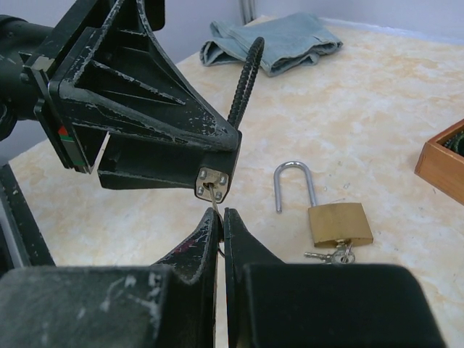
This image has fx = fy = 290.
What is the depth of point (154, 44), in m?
0.16
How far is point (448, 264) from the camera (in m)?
0.26
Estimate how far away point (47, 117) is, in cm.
13.5
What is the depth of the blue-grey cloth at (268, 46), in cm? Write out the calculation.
Real size: about 27.8 cm
Opposite edges: (200, 53), (338, 39)
Size in the image = sqrt((338 - 200)^2 + (53 - 39)^2) = 139 px
Distance = focal length * real size / size in the image = 290 * 27.8 / 139 = 58.0 cm
